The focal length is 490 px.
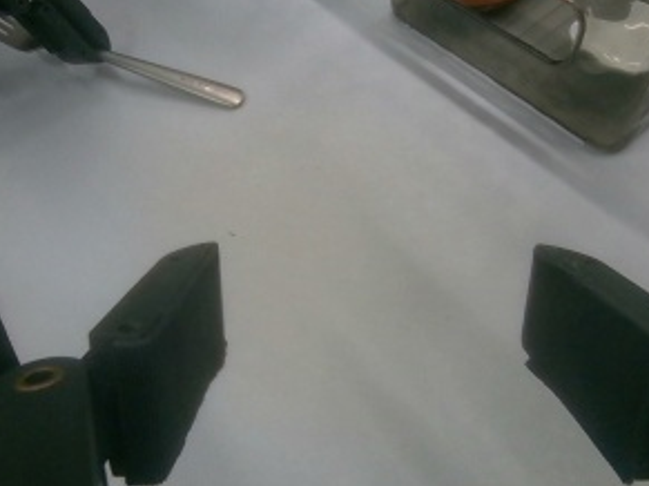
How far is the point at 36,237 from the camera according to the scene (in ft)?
0.807

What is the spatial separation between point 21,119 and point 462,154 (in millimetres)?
255

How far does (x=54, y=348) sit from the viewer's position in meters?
0.216

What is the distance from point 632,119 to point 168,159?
218 millimetres

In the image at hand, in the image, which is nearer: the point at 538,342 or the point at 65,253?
the point at 538,342

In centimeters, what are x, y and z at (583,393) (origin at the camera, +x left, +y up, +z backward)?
(-4.5, -2.6, -8.3)

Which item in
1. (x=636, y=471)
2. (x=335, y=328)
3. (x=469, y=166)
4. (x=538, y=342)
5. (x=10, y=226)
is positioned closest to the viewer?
(x=636, y=471)

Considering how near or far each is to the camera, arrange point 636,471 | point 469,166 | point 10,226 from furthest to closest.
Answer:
point 10,226, point 469,166, point 636,471

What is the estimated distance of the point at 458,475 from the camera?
0.169 meters

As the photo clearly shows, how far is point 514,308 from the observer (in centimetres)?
19.3

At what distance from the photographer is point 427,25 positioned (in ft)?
0.853

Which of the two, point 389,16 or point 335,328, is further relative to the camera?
point 389,16

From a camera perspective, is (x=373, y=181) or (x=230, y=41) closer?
(x=373, y=181)

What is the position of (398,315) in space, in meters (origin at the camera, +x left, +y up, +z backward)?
(-0.030, -0.030, -0.199)

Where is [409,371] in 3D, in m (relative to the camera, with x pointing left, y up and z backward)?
(-0.033, -0.050, -0.188)

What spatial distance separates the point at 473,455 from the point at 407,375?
0.036 meters

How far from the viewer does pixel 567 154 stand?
22.2 cm

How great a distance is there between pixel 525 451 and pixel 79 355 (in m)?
0.185

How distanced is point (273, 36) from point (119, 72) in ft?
0.315

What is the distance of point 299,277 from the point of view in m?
0.214

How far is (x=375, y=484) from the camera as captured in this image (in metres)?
0.172

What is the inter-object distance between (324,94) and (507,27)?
0.105 m

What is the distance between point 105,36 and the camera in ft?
0.929
